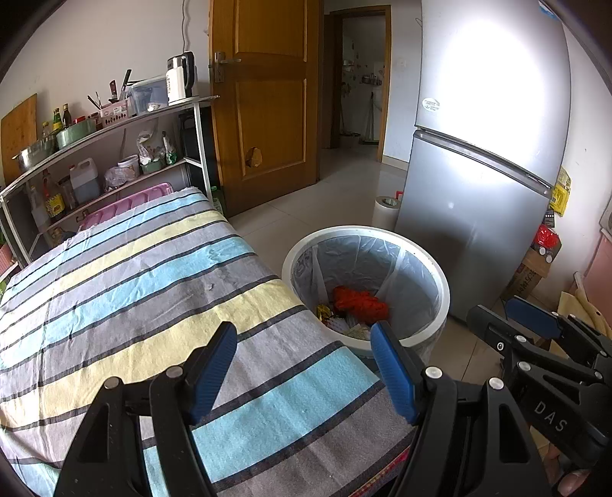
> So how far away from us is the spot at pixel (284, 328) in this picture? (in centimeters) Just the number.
20.3
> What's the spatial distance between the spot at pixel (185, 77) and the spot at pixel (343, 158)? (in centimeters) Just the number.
202.3
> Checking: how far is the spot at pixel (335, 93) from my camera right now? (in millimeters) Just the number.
2353
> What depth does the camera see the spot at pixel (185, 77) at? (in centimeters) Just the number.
63.8
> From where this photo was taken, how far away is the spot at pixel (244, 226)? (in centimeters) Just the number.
128.3
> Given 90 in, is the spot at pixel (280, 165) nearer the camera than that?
yes
